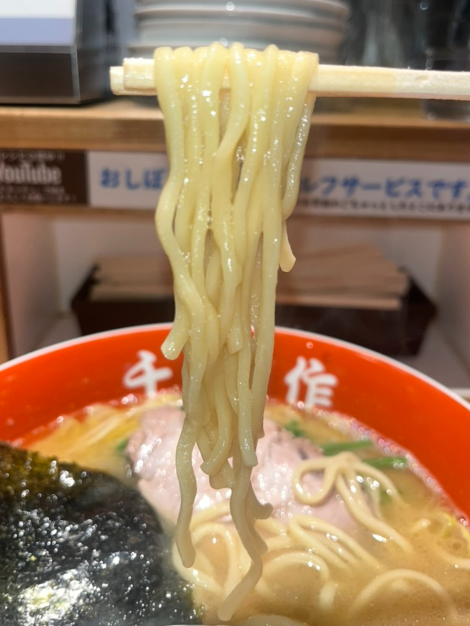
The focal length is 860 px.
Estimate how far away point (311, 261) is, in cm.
62.7
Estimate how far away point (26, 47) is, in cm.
45.8
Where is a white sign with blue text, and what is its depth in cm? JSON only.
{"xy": [126, 179], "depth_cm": 48.5}
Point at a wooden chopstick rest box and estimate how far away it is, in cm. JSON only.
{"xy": [299, 299], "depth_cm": 60.6}
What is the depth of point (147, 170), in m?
0.49
